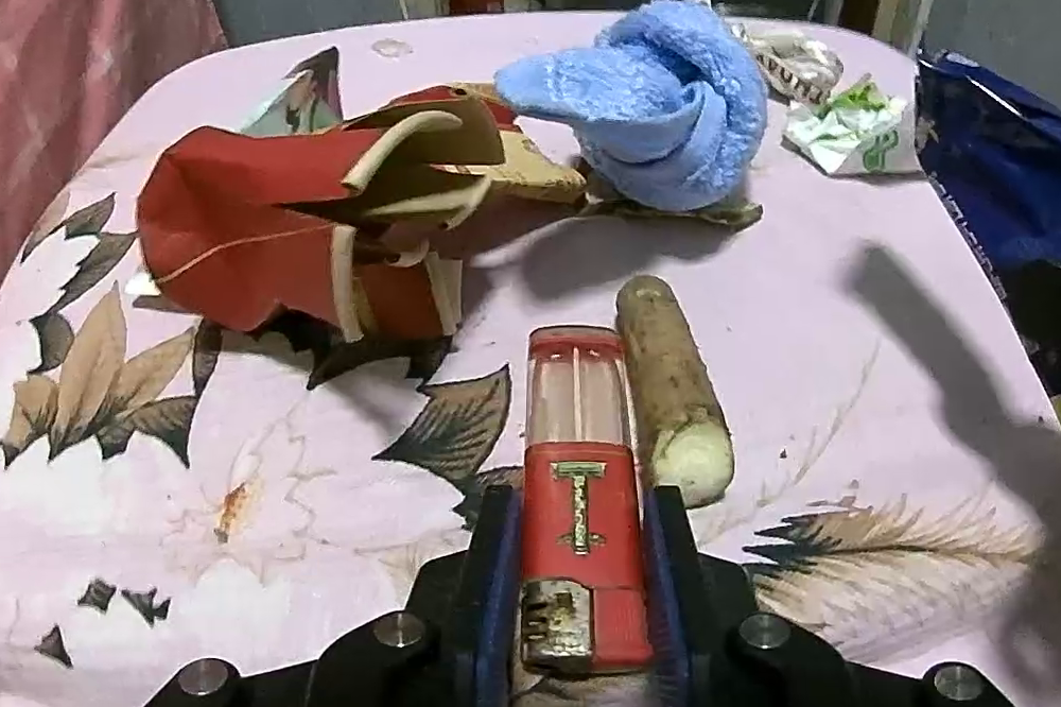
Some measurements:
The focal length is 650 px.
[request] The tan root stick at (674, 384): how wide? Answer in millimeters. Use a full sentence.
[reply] The breadth of the tan root stick at (674, 384) is about 18 mm.
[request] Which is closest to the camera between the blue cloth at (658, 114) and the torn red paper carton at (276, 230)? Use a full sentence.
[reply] Between the blue cloth at (658, 114) and the torn red paper carton at (276, 230), the one more in the foreground is the torn red paper carton.
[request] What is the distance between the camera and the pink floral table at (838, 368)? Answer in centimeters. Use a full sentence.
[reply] Seen from the camera, the pink floral table at (838, 368) lies at a depth of 16 cm.
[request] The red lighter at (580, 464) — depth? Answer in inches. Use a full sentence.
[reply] Looking through the camera, the red lighter at (580, 464) is about 5 in away.
